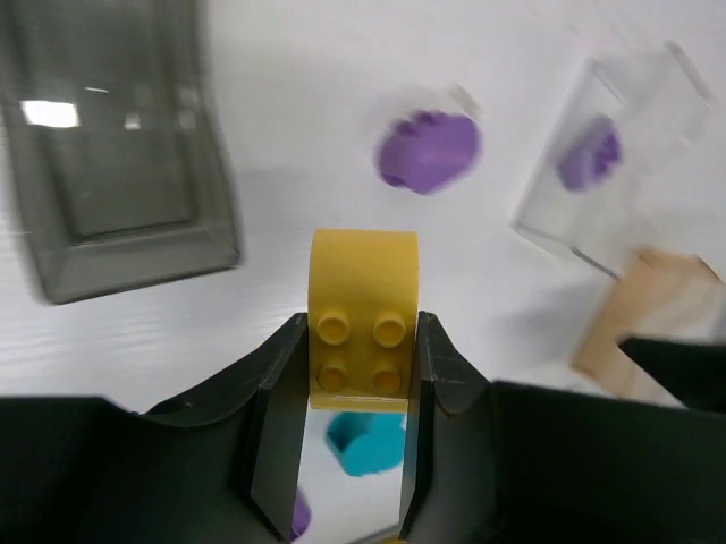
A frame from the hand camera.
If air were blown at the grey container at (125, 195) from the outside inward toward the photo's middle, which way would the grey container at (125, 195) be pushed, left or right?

right

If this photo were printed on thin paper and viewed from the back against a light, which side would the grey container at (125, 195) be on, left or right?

right

